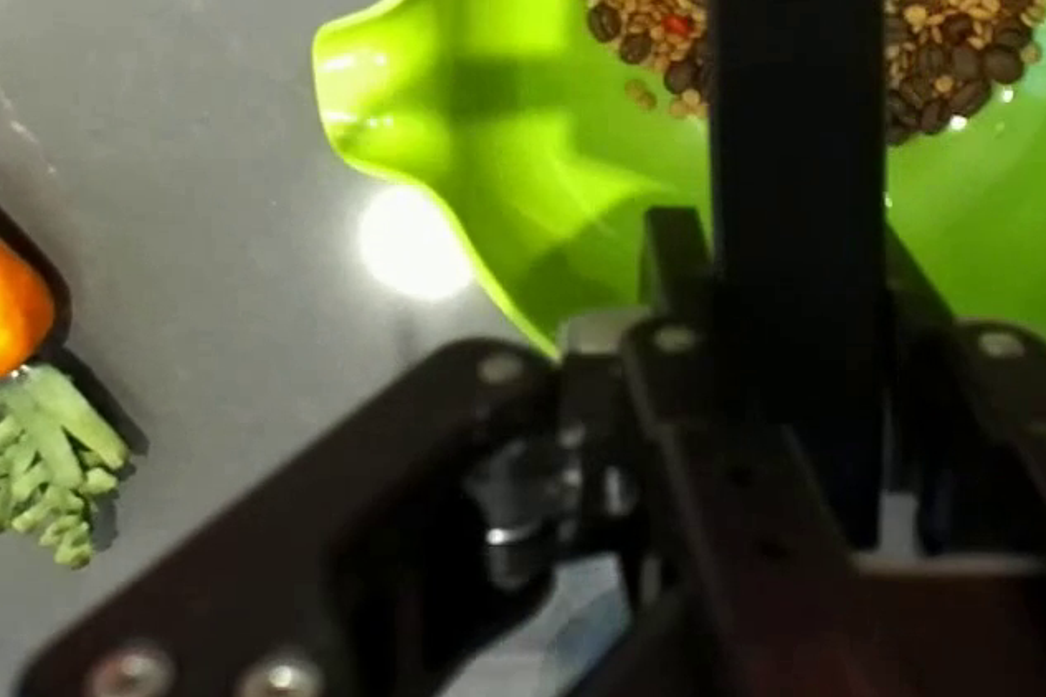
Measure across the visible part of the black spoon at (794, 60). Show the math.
Actual size ≈ 2.0 cm
Edges: (707, 62), (884, 59)
Size in pixels = √((884 − 707)² + (62 − 59)²) = 177 px
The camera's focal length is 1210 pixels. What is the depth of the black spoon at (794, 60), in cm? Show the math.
Depth = focal length × actual size ÷ size in pixels = 1210 × 2.0 ÷ 177 = 13.7 cm
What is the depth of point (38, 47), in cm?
36.9
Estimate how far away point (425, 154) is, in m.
0.29
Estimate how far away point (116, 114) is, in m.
0.37
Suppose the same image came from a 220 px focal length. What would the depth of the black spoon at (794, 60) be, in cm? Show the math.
Depth = focal length × actual size ÷ size in pixels = 220 × 2.0 ÷ 177 = 2.5 cm
